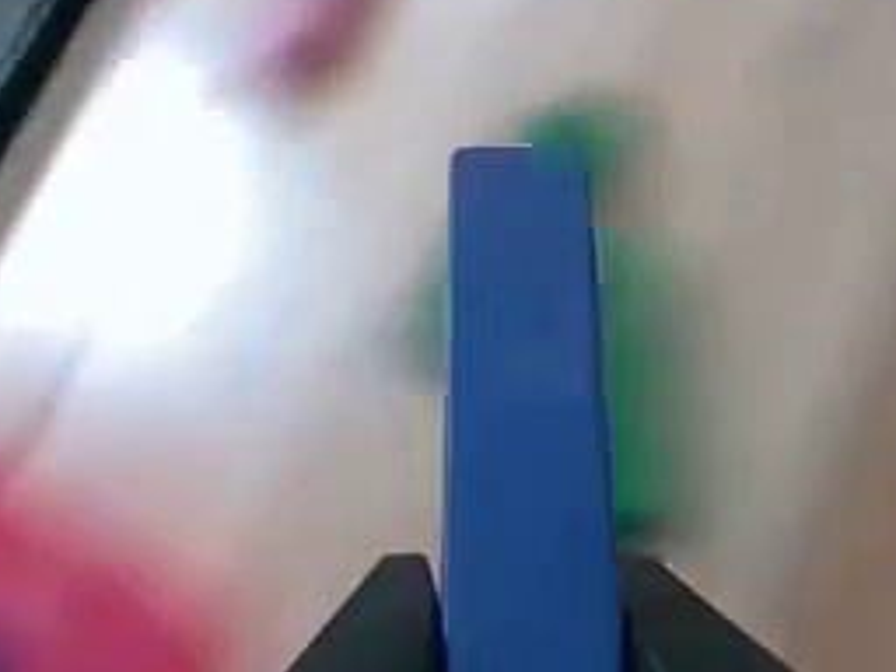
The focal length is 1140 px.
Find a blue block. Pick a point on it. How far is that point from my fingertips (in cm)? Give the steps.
Where the fingertips would meet: at (504, 617), depth ≈ 11.0 cm
Blue block: at (537, 551), depth ≈ 9.0 cm
Forward = object depth − fingertip depth = 9.0 − 11.0 = -2.0 cm
Right of the fingertips ≈ 0.1 cm
Down from the fingertips ≈ -0.9 cm
Straight-line distance = √(forward² + right² + down²) = √((-2.0)² + 0.1² + (-0.9)²) = 2.2 cm
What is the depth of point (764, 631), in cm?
23.0
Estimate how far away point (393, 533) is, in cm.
28.1
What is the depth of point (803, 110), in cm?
27.6
